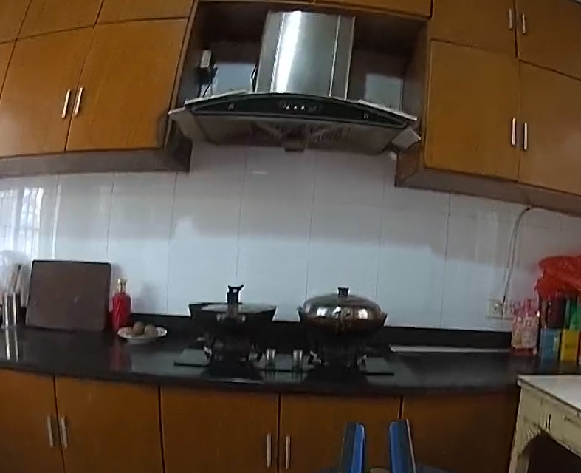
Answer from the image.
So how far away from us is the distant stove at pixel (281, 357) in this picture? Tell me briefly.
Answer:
1.51 meters from the camera.
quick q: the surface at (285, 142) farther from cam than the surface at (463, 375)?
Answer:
yes
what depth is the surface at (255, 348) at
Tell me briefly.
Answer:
1.56 meters or so.
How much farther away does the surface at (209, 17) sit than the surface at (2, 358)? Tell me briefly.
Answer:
Around 0.39 meters deeper.
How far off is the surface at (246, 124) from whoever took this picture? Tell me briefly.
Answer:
Approximately 1.59 meters.
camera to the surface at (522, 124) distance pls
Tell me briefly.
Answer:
The camera is 1.54 meters from the surface at (522, 124).
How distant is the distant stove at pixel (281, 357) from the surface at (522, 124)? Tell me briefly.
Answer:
It's about 1.24 meters.
